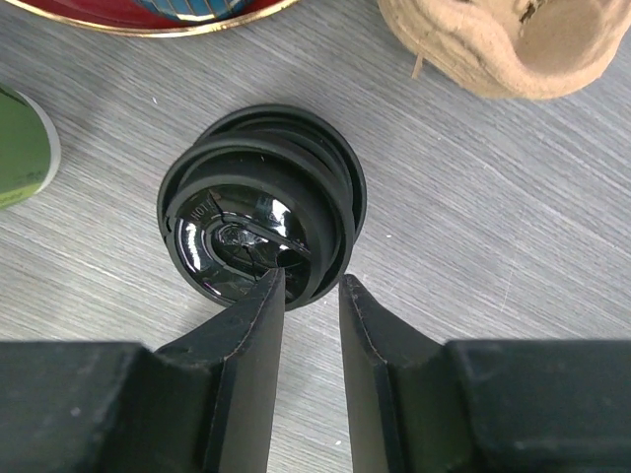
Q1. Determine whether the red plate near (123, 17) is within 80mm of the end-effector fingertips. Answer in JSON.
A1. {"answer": false}

